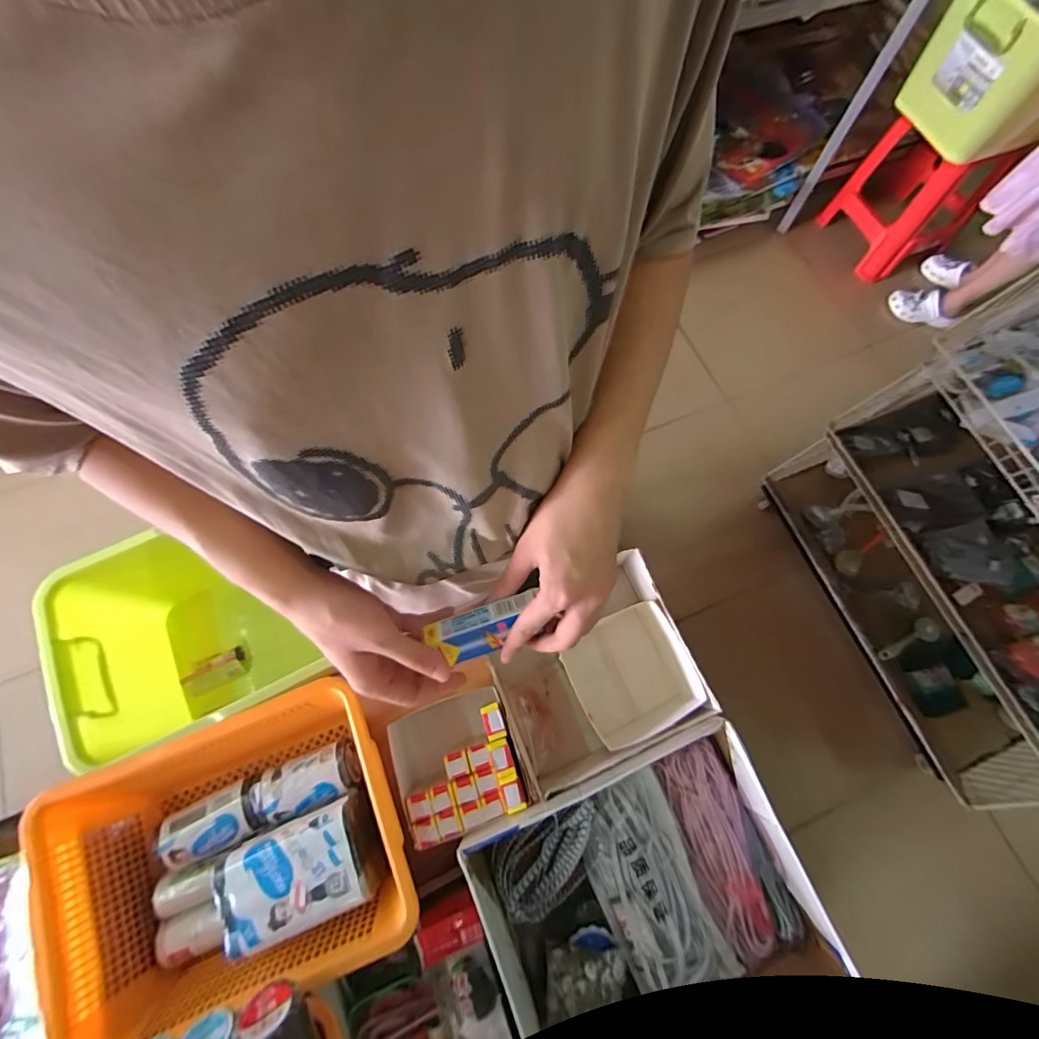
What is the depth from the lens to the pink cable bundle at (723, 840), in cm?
60.6
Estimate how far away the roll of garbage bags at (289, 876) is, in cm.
54.8
